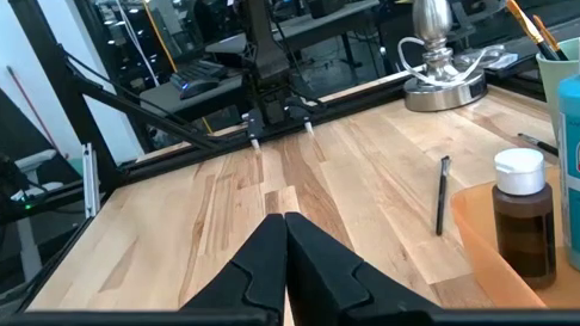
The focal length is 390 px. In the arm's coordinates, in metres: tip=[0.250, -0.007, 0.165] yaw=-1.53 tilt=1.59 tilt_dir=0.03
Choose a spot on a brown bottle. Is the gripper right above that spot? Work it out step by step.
Brown bottle: pixel (522, 191)
Spot straight below the gripper: below the picture
Error right in the picture ~ 0.138 m
Error up in the picture ~ 0.128 m
Picture right, in the arm's axes = (cos(yaw), sin(yaw)) = (cos(-1.53), sin(-1.53)) = (0.041, -0.999)
Picture up, in the arm's axes = (-sin(yaw), cos(yaw)) = (0.999, 0.041)
Move = error right * picture right + error up * picture up = 0.138 * (0.041, -0.999) + 0.128 * (0.999, 0.041) = (0.134, -0.133) m
New position = tip + move = (0.250, -0.007) + (0.134, -0.133) = (0.384, -0.140) m
Length of the move = sqrt(0.134**2 + (-0.133)**2) = 0.189 m
Lined up (within 0.02 m)? 0.189 >= 0.02, so no
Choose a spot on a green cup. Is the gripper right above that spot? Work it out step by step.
Green cup: pixel (556, 71)
Spot straight below the gripper: below the picture
Error right in the picture ~ 0.265 m
Error up in the picture ~ 0.271 m
Picture right, in the arm's axes = (cos(yaw), sin(yaw)) = (cos(-1.53), sin(-1.53)) = (0.041, -0.999)
Picture up, in the arm's axes = (-sin(yaw), cos(yaw)) = (0.999, 0.041)
Move = error right * picture right + error up * picture up = 0.265 * (0.041, -0.999) + 0.271 * (0.999, 0.041) = (0.282, -0.254) m
New position = tip + move = (0.250, -0.007) + (0.282, -0.254) = (0.532, -0.261) m
Length of the move = sqrt(0.282**2 + (-0.254)**2) = 0.380 m
Lined up (within 0.02 m)? 0.380 >= 0.02, so no
